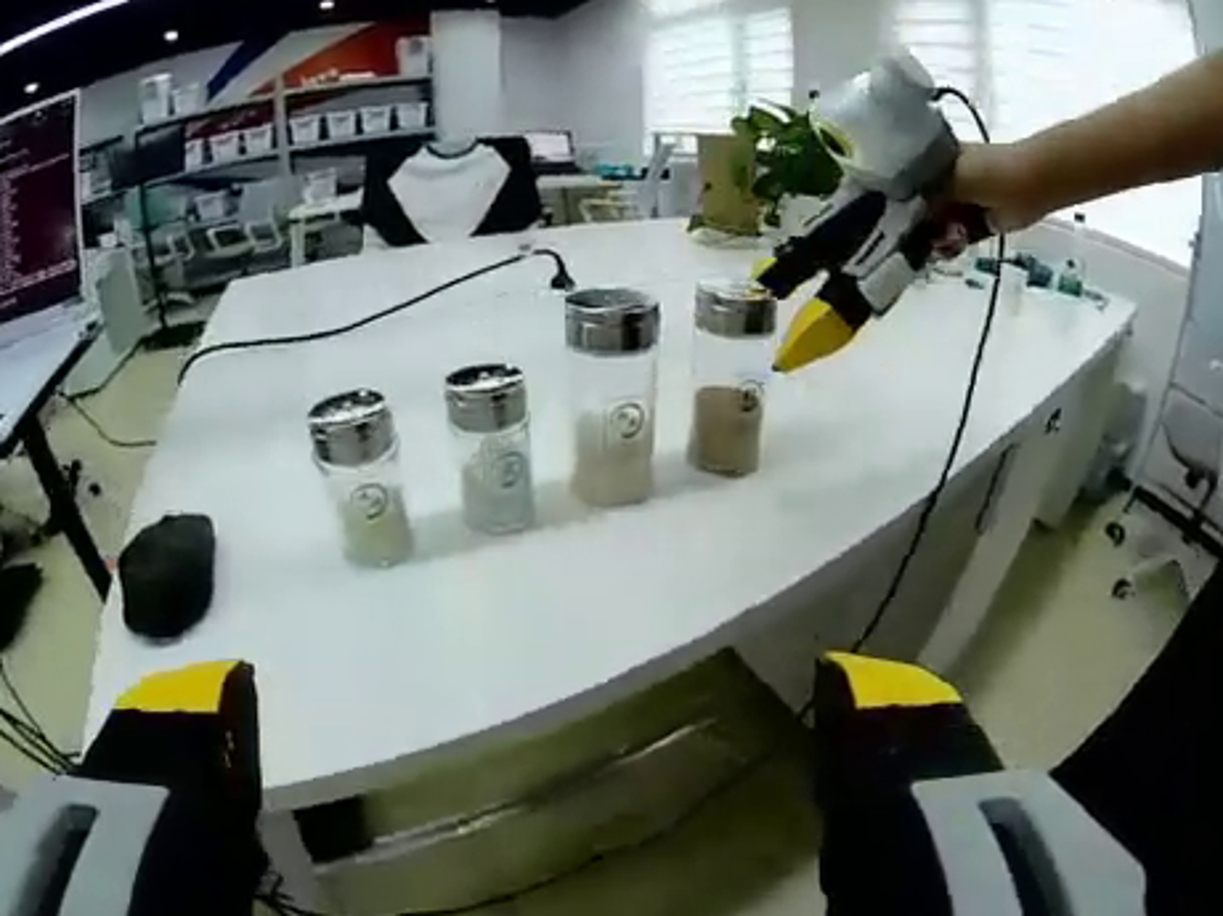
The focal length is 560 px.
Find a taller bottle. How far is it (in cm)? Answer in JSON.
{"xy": [611, 396], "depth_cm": 31.3}
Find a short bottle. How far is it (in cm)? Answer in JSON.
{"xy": [362, 476], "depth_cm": 27.5}
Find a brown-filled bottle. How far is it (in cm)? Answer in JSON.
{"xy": [730, 378], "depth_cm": 33.9}
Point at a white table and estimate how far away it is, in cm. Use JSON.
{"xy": [550, 588], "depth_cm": 28.5}
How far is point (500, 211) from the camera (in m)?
1.384
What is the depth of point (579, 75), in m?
4.665
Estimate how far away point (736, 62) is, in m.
2.968
